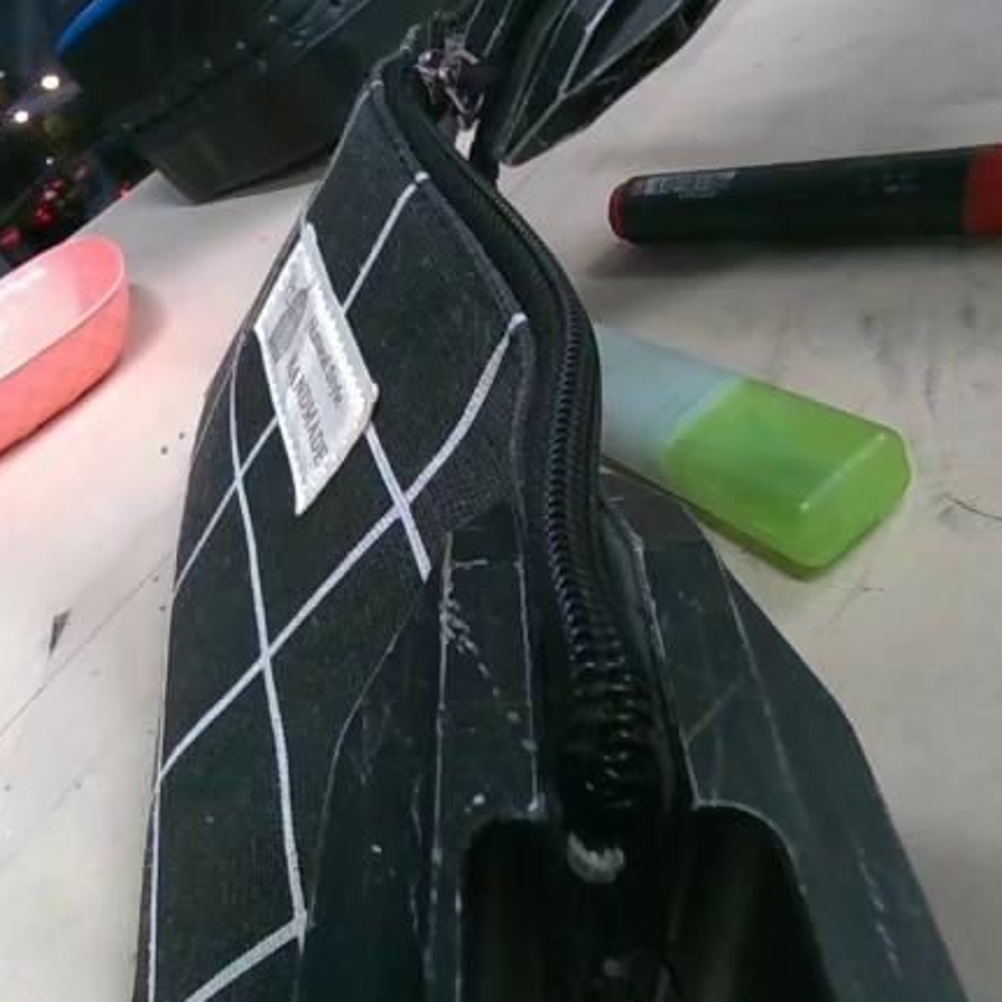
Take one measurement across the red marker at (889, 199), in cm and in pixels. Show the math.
Real size: about 1.8 cm
Endpoints: (886, 153), (892, 239)
Size in pixels = sqrt((892 - 886)^2 + (239 - 153)^2) = 86 px
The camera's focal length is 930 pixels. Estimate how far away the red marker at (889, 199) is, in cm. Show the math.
Depth = focal length * real size / size in pixels = 930 * 1.8 / 86 = 19.5 cm
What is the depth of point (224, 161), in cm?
48.9
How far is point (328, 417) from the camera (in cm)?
15.6
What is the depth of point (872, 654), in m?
0.126
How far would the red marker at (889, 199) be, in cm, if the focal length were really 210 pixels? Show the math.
Depth = focal length * real size / size in pixels = 210 * 1.8 / 86 = 4.4 cm
